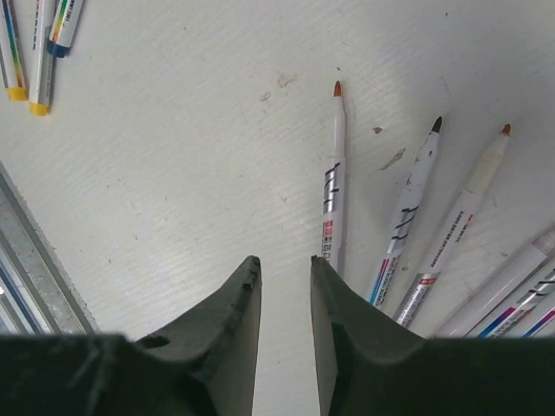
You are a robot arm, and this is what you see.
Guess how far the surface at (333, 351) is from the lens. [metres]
I'd say 0.078 metres.
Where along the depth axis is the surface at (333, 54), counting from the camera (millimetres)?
Its depth is about 199 millimetres.
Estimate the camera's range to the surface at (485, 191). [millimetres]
Roughly 185 millimetres.
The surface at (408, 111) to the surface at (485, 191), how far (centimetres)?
approx 5.1 centimetres
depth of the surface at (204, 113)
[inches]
I'd say 9.0 inches.
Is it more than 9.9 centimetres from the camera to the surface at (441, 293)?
Yes
